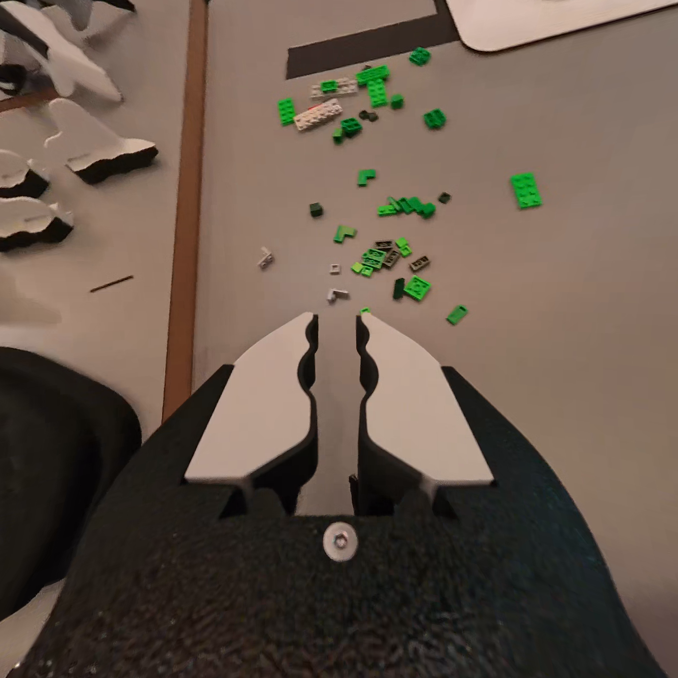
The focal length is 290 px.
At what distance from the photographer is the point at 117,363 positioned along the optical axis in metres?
0.226

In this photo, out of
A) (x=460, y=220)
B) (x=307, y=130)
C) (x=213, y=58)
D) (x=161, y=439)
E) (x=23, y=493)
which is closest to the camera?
(x=161, y=439)

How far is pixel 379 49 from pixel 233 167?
0.207m

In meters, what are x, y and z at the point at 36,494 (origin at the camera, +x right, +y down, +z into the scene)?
(-0.176, 0.091, 0.171)

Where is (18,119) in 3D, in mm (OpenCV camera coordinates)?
(-359, -246, 325)

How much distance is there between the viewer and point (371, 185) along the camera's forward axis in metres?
0.273

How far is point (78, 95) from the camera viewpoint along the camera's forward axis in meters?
0.319

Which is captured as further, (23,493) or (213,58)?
(213,58)

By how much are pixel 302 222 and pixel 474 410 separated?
242 mm

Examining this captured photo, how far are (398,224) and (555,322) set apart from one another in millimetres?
145

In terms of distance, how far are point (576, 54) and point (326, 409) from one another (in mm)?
403

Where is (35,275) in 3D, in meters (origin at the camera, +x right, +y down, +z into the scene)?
(-0.272, -0.057, 0.262)

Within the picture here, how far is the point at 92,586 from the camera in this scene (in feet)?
0.156

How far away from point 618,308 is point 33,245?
49.6 cm

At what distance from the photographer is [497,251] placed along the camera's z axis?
0.239 m

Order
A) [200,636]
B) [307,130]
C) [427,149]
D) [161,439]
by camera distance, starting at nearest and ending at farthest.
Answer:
[200,636], [161,439], [427,149], [307,130]

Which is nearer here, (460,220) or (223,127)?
(460,220)

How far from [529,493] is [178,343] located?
0.244m

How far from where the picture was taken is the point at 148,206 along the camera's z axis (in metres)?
0.264

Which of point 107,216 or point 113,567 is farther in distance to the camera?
point 107,216

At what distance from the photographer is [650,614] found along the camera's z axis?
0.557ft

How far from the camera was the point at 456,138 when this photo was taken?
27.3 cm

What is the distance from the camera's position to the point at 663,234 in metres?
0.224
